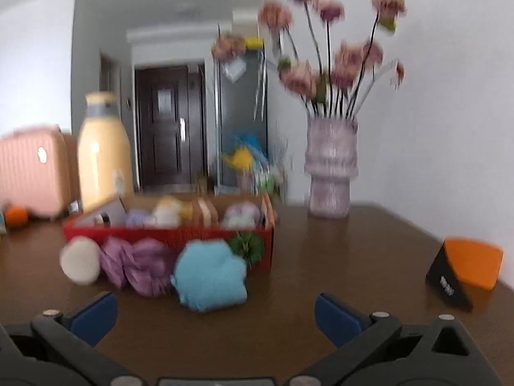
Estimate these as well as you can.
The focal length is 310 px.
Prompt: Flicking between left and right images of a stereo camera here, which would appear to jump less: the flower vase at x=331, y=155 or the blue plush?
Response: The flower vase.

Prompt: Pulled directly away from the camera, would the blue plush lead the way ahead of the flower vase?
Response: No.

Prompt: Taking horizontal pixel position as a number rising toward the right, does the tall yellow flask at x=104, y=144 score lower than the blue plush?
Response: Yes.

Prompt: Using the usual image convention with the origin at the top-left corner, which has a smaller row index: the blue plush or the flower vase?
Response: The flower vase.

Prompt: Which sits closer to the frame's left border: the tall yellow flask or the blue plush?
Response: The tall yellow flask.

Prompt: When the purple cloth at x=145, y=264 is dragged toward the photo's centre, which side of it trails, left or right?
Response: Left.

